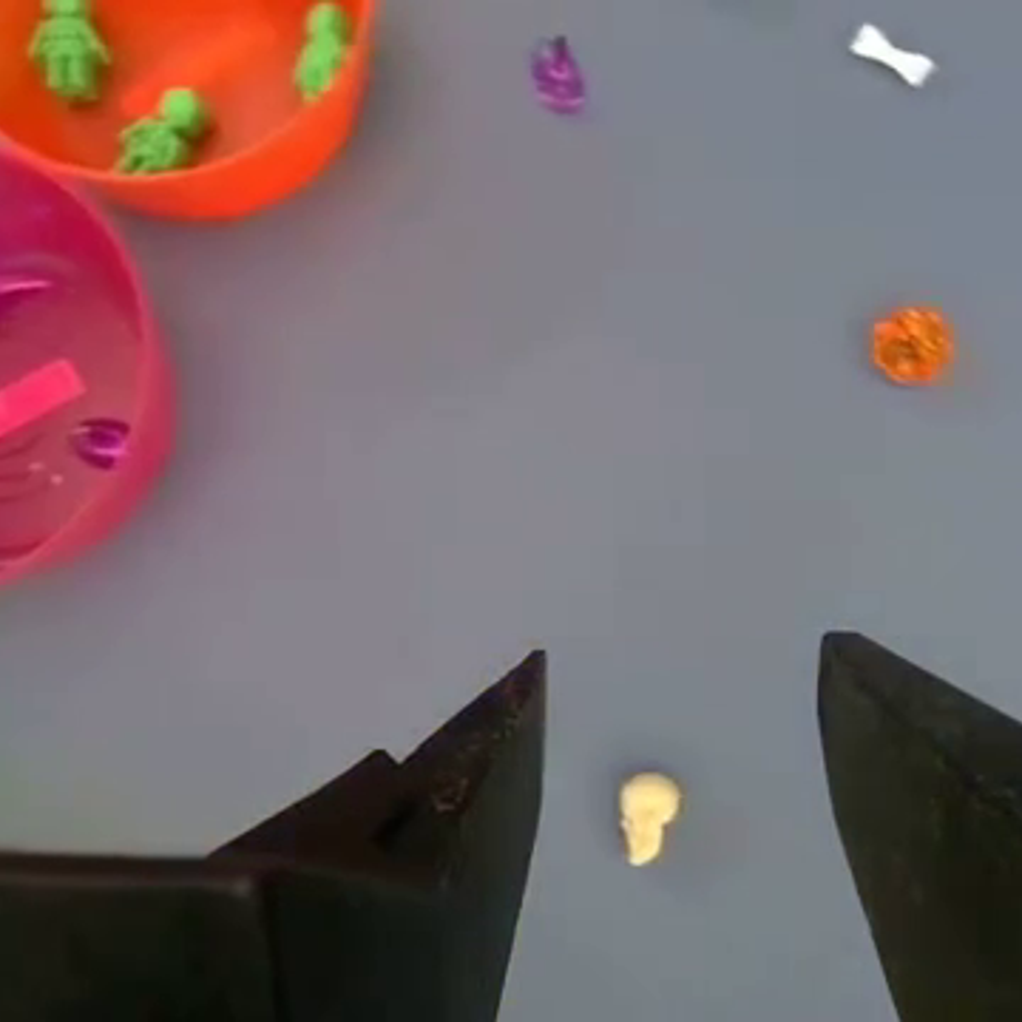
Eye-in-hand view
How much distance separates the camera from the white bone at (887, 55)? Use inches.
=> 11.5 in
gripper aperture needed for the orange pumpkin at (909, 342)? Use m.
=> 0.025 m
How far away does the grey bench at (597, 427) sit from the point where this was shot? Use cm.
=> 27.3 cm
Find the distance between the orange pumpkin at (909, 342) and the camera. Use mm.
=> 276 mm
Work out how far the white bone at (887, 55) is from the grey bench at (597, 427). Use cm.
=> 15.5 cm
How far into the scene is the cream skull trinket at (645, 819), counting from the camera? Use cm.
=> 24.5 cm
